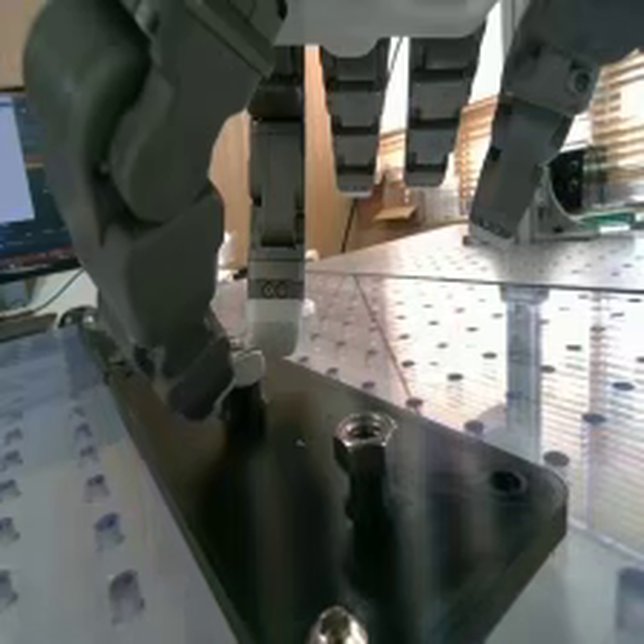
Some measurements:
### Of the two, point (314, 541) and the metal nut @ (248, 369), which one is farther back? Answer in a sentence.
In terms of distance to the camera, between point (314, 541) and the metal nut @ (248, 369) the larger belongs to the metal nut @ (248, 369).

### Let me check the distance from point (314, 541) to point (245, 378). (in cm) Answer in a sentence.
The segment joining point (314, 541) and point (245, 378) has a length of 6.1 centimetres.

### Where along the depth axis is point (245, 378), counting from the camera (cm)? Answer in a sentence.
From the viewpoint of this photo, point (245, 378) is 13.5 centimetres away.

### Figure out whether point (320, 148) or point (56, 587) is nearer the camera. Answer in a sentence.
Comparing point (56, 587) with point (320, 148), the nearer to the camera is point (56, 587).

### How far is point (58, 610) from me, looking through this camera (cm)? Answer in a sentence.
From the lens, point (58, 610) is about 8.5 centimetres away.

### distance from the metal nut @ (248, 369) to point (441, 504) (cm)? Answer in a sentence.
Going straight from the metal nut @ (248, 369) to point (441, 504) covers 7.3 centimetres.

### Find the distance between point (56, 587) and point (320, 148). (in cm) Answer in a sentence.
Point (56, 587) and point (320, 148) are 335.2 centimetres apart.

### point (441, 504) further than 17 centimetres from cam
No.

